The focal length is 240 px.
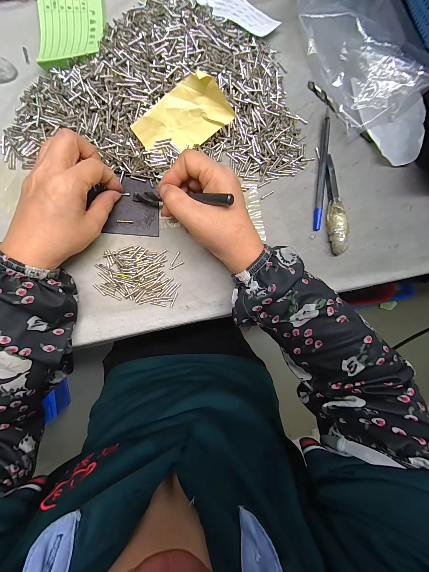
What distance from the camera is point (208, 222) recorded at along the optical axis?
0.199 metres

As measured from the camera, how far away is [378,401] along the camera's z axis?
20.2 centimetres

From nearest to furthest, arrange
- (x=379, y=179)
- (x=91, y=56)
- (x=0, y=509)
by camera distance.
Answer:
(x=0, y=509) → (x=91, y=56) → (x=379, y=179)

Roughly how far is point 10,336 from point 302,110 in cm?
37.9

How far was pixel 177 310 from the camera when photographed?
259 mm

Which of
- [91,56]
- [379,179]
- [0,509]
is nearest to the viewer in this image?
[0,509]

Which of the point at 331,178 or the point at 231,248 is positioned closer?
the point at 231,248

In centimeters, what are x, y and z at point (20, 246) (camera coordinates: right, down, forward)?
(-16.0, -3.3, 19.4)

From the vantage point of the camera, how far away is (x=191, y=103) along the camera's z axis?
0.782 feet

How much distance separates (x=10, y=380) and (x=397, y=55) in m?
0.491

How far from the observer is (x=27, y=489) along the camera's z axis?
0.205m

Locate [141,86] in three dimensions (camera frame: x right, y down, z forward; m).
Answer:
(-0.075, -0.204, 0.241)

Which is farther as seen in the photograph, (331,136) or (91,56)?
(331,136)

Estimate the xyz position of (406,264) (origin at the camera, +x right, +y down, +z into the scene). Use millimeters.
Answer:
(226, -25, 278)

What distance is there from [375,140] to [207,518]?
0.398 m

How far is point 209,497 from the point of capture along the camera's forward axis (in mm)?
178

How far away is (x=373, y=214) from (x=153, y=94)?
0.278 meters

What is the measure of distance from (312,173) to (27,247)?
298 millimetres

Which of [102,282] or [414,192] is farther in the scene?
[414,192]

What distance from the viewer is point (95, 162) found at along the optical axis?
210 mm

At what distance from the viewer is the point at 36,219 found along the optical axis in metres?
0.193

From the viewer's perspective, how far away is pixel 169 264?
0.859 ft

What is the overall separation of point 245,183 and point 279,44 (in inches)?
6.84
